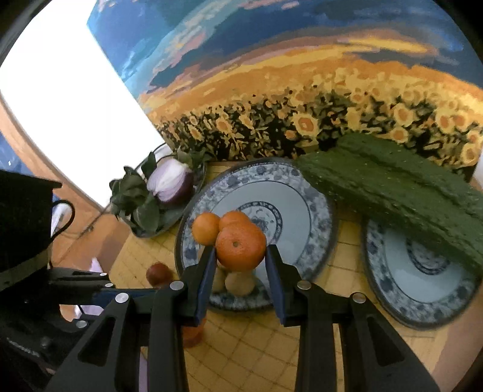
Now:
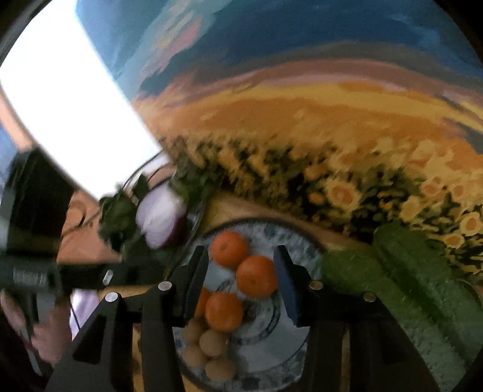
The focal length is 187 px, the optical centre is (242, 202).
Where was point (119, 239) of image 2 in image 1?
[131, 206]
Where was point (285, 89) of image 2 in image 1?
[257, 63]
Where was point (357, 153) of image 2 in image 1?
[305, 90]
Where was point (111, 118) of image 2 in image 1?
[112, 121]
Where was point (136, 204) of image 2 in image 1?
[145, 180]
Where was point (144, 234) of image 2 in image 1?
[157, 193]
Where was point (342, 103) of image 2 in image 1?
[288, 63]
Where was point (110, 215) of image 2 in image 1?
[123, 185]
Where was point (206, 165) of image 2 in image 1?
[205, 136]
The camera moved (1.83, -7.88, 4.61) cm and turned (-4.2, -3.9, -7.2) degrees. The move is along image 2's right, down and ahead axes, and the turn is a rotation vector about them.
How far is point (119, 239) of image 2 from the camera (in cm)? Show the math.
In image 1: (131, 206)
Lens distortion: too large to triangulate
Estimated depth ≈ 20.1 cm
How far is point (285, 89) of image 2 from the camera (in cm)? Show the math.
In image 1: (257, 63)
Lens distortion: too large to triangulate
Estimated depth ≈ 8.2 cm
